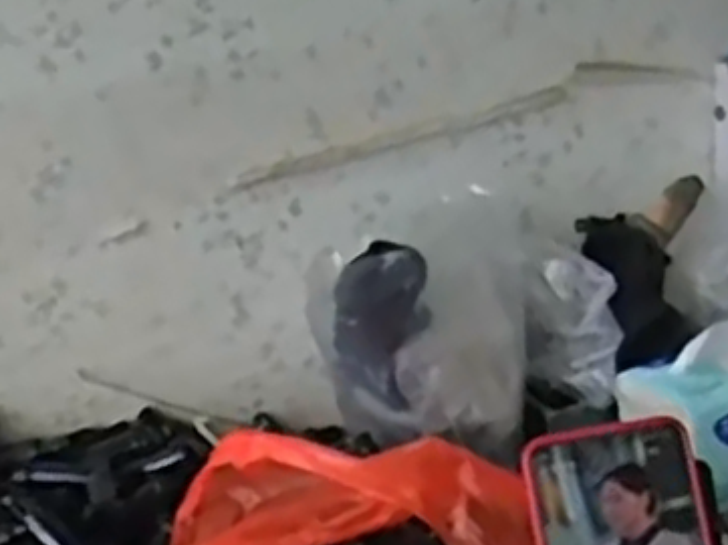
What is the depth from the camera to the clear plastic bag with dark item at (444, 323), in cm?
83.9
